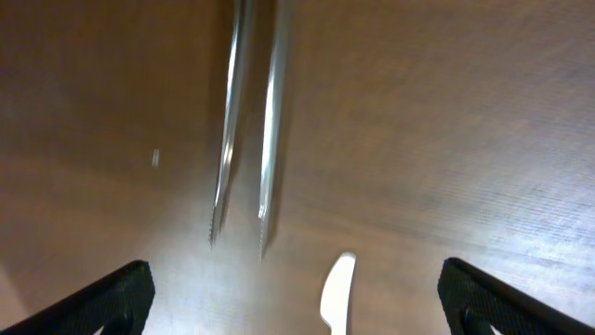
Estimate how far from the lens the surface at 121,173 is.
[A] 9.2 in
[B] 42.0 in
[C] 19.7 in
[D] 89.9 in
[A]
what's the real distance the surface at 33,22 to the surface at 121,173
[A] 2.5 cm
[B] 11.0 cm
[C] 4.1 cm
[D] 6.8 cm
[B]
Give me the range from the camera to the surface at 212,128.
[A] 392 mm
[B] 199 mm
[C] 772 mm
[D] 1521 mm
[B]
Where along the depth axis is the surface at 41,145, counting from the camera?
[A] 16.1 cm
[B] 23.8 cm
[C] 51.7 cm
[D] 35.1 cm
[B]
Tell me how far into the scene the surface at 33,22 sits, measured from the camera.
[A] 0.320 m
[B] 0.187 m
[B]
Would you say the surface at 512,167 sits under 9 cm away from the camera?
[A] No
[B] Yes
[A]
